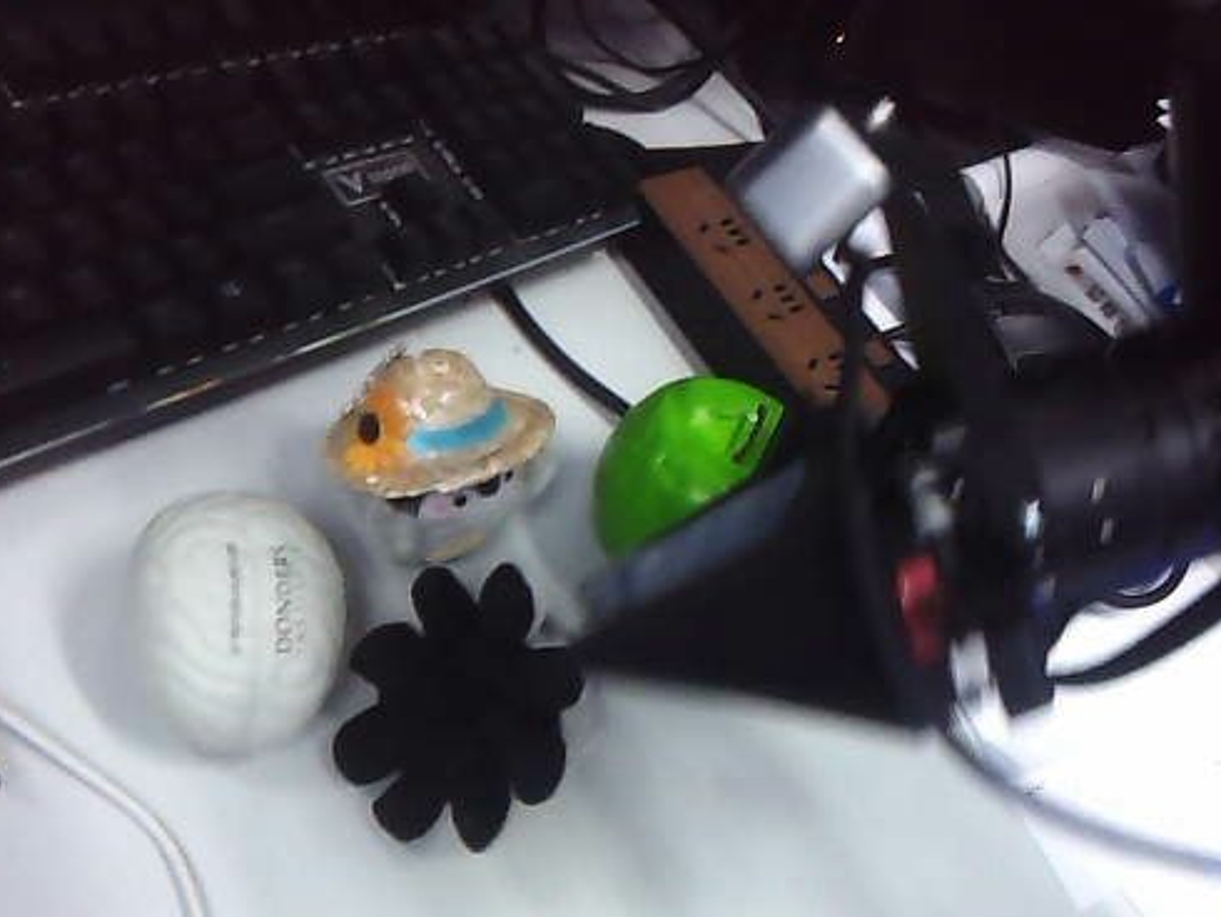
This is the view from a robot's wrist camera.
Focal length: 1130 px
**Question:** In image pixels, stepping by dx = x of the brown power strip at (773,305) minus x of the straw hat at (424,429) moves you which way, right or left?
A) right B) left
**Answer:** A

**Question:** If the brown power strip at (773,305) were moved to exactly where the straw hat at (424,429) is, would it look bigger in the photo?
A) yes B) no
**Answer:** A

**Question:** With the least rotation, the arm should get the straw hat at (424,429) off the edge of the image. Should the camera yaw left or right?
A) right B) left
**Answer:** A

